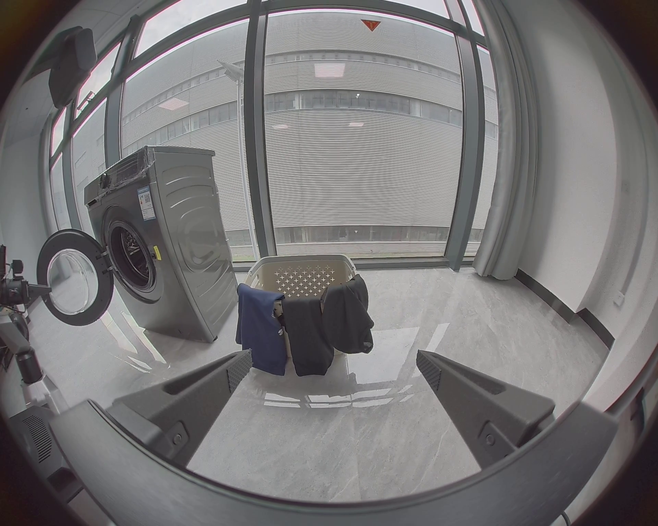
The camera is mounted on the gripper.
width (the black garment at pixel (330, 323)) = 13.7 centimetres.
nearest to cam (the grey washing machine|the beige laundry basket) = The grey washing machine.
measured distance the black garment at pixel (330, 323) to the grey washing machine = 61.8 centimetres.
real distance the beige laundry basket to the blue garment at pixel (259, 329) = 31.4 centimetres.
